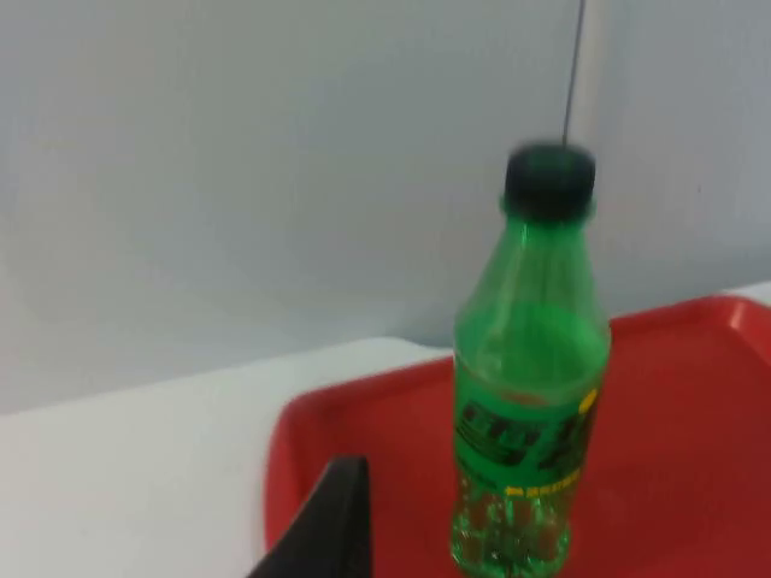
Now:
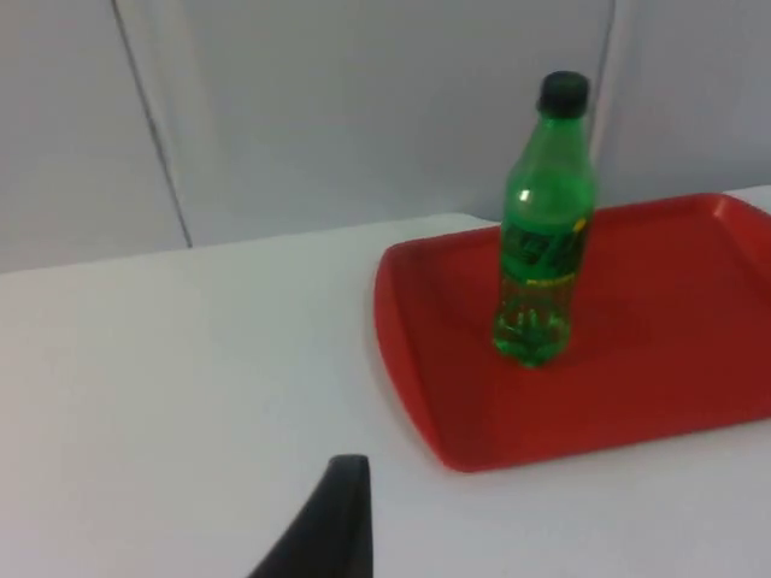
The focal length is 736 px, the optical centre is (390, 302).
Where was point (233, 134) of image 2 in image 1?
[34, 254]
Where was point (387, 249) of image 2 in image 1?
[286, 405]
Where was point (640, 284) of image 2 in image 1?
[654, 437]
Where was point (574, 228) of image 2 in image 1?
[579, 407]
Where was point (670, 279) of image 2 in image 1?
[694, 427]
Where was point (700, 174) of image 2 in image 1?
[702, 267]
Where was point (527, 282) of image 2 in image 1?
[505, 490]
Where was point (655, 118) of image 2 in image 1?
[645, 200]
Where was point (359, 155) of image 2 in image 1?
[238, 272]
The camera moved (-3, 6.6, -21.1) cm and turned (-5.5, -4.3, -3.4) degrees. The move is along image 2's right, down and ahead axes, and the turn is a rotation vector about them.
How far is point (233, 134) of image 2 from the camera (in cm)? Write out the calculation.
Same point in image 1: (34, 254)
Lens distortion: small
Without the rotation = (34, 254) rotated by (5.5, 4.3, 3.4) degrees = (102, 166)
Disparity in x = 102 − 233 = -131 px
Pixels from centre = 102 − 390 = -288 px
Depth = (focal length × move right − pixels from centre × move ahead) ÷ disparity = (736 × (-3) − (-288) × (-21.1)) ÷ (-131) = (-2208 − 6076.8) ÷ (-131) = -8284.8 ÷ (-131) = 63.2 cm
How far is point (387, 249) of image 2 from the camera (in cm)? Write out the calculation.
Same point in image 1: (286, 405)
Lens distortion: small
Without the rotation = (286, 405) rotated by (5.5, 4.3, 3.4) degrees = (339, 329)
Disparity in y = 329 − 249 = 80 px
Pixels from centre = 329 − 302 = 27 px
Depth = (focal length × move down − pixels from centre × move ahead) ÷ disparity = (736 × 6.6 − 27 × (-21.1)) ÷ 80 = (4857.6 − (-569.7)) ÷ 80 = 5427.3 ÷ 80 = 67.8 cm
